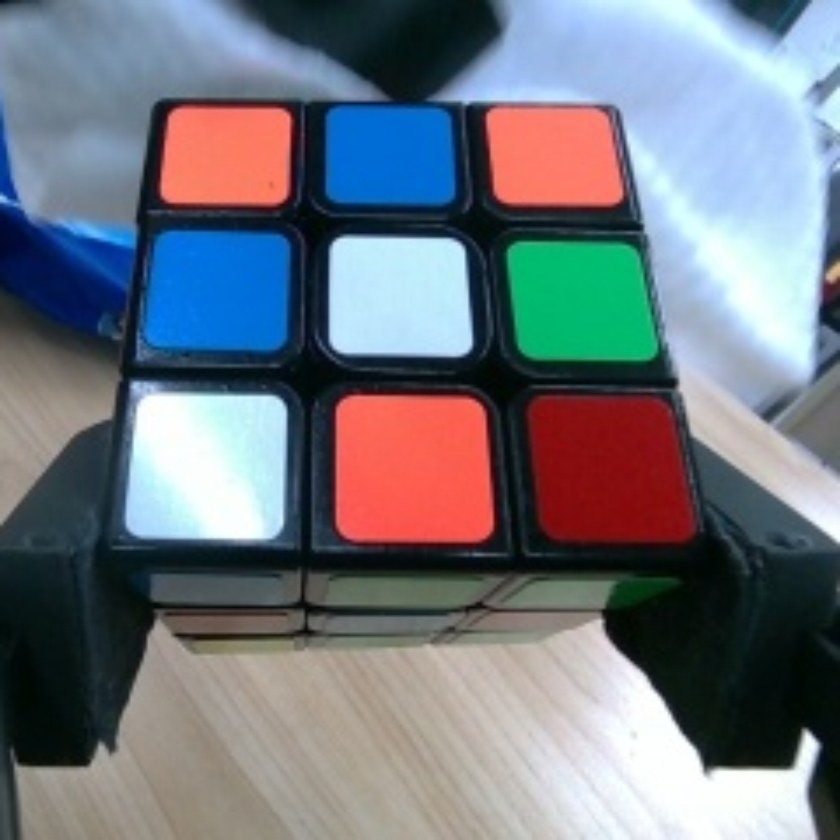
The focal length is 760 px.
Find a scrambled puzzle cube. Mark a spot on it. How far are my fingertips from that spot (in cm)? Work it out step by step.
Where the fingertips would meet: at (372, 463), depth ≈ 11.2 cm
Scrambled puzzle cube: at (404, 481), depth ≈ 7.3 cm
Ahead = object depth - fingertip depth = 7.3 - 11.2 = -3.9 cm
Right of the fingertips ≈ 0.0 cm
Down from the fingertips ≈ -0.1 cm
Total distance = √(ahead² + right² + down²) = √((-3.9)² + 0.0² + (-0.1)²) = 3.9 cm
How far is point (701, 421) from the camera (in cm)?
45.1
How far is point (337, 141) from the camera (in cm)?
8.5
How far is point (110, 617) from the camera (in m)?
0.074
